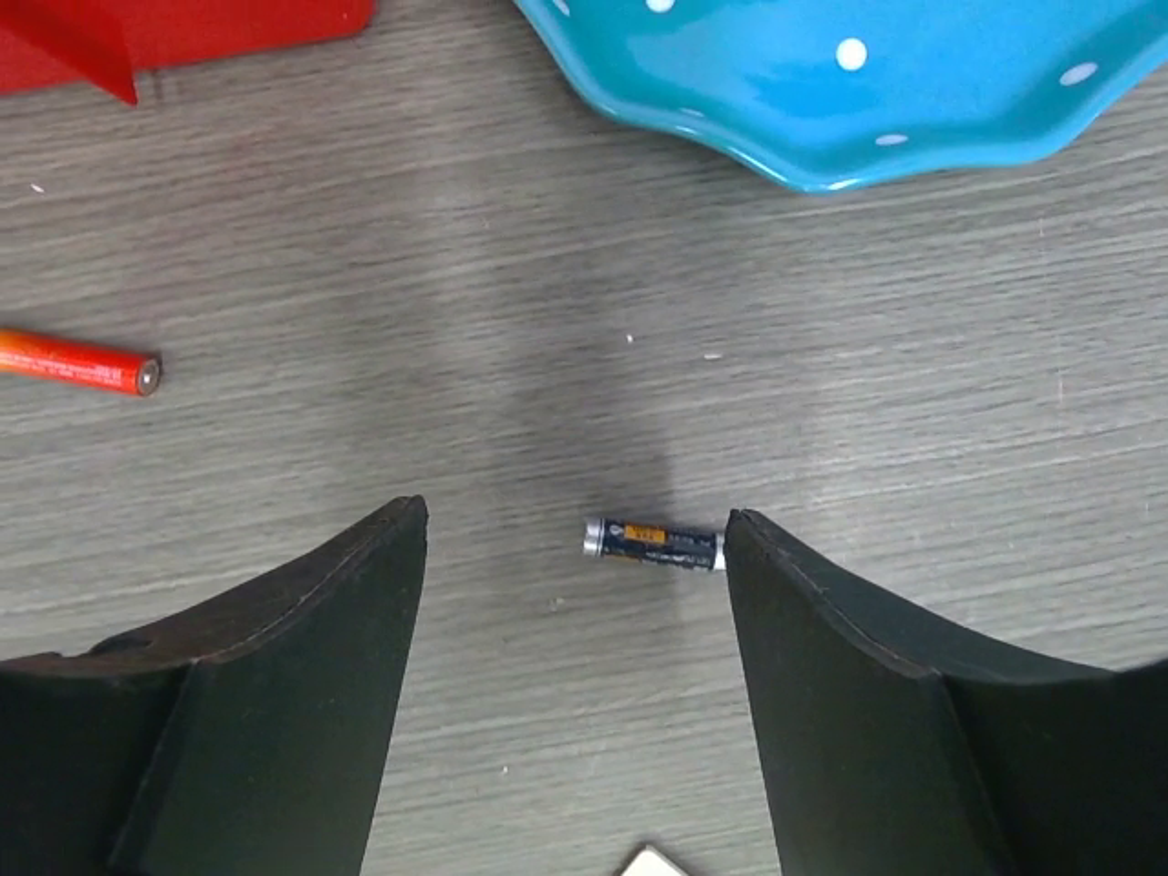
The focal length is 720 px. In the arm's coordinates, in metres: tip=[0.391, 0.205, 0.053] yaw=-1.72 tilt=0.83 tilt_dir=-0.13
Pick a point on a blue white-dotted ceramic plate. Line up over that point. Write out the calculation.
Blue white-dotted ceramic plate: at (858, 83)
Going straight down, the gripper lands at: (579, 500)
Error right in the picture ≈ 0.066 m
Error up in the picture ≈ 0.101 m
Picture right, in the arm's axes = (cos(yaw), sin(yaw)) = (cos(-1.72), sin(-1.72)) = (-0.149, -0.989)
Picture up, in the arm's axes = (-sin(yaw), cos(yaw)) = (0.989, -0.149)
Move = error right × picture right + error up × picture up = 0.066 × (-0.149, -0.989) + 0.101 × (0.989, -0.149) = (0.090, -0.080) m
New position = tip + move = (0.391, 0.205) + (0.090, -0.080) = (0.481, 0.125) m
Distance to move = √(0.090² + (-0.080)²) = 0.120 m
Already lined up (within 0.02 m)? 0.120 ≥ 0.02, so no
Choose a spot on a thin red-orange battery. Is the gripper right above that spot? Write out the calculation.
Thin red-orange battery: at (73, 362)
Going straight down, the gripper lands at: (579, 500)
Error right in the picture ≈ -0.122 m
Error up in the picture ≈ 0.034 m
Picture right, in the arm's axes = (cos(yaw), sin(yaw)) = (cos(-1.72), sin(-1.72)) = (-0.149, -0.989)
Picture up, in the arm's axes = (-sin(yaw), cos(yaw)) = (0.989, -0.149)
Move = error right × picture right + error up × picture up = -0.122 × (-0.149, -0.989) + 0.034 × (0.989, -0.149) = (0.052, 0.116) m
New position = tip + move = (0.391, 0.205) + (0.052, 0.116) = (0.443, 0.321) m
Distance to move = √(0.052² + 0.116²) = 0.127 m
Lined up (within 0.02 m)? 0.127 ≥ 0.02, so no
